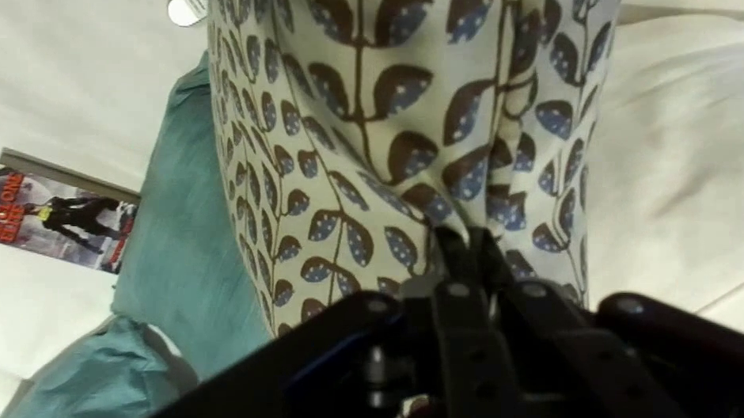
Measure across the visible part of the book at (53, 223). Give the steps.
True size ≈ 10.9 cm
Opposite edges: (44, 255), (70, 170)
Size in pixels = √((70 - 44)² + (255 - 170)²) = 89 px
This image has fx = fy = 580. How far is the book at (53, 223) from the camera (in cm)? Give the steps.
Depth = focal length × true size / size in pixels = 580 × 10.9 / 89 = 71.0 cm
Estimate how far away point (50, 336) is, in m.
0.795
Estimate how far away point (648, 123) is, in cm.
62.9
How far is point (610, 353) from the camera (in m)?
0.098
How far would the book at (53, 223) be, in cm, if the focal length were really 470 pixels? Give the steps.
Depth = focal length × true size / size in pixels = 470 × 10.9 / 89 = 57.6 cm
